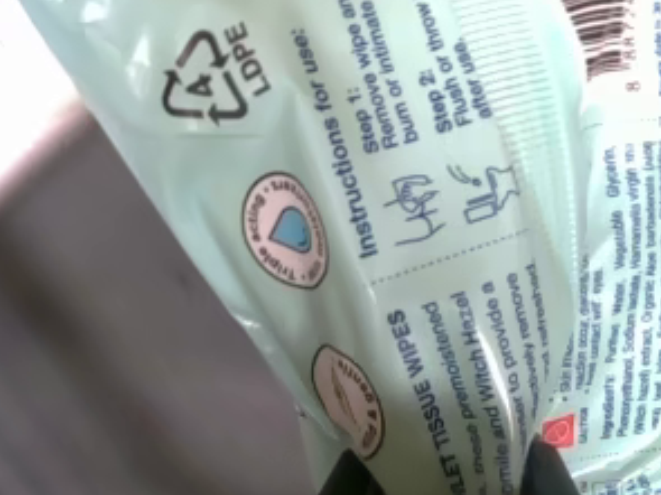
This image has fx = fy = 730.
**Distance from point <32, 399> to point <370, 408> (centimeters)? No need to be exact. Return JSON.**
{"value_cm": 23}

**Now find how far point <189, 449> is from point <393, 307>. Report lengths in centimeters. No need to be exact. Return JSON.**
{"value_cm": 22}

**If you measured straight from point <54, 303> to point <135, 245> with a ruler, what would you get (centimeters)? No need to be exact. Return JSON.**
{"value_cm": 4}

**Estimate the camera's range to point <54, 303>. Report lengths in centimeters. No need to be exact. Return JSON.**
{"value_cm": 28}

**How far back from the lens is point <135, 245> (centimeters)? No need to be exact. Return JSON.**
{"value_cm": 28}

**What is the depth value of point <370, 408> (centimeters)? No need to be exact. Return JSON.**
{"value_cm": 8}

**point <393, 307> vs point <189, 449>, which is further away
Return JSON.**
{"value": "point <189, 449>"}

